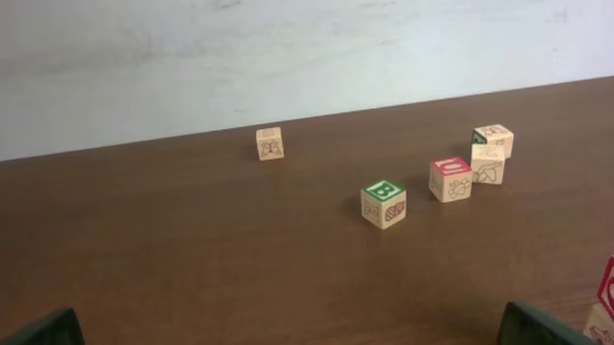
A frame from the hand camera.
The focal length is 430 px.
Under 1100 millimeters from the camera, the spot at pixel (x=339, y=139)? yes
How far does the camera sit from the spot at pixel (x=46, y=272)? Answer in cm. The depth is 38.1 centimeters.
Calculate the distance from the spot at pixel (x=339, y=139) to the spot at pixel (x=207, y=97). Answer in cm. I'd say 19.8 centimeters.
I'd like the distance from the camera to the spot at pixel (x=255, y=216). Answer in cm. Around 42.7 centimeters.
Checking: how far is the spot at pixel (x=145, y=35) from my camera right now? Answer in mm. That's 550 millimeters.
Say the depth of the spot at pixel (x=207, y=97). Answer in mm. About 600 millimeters.
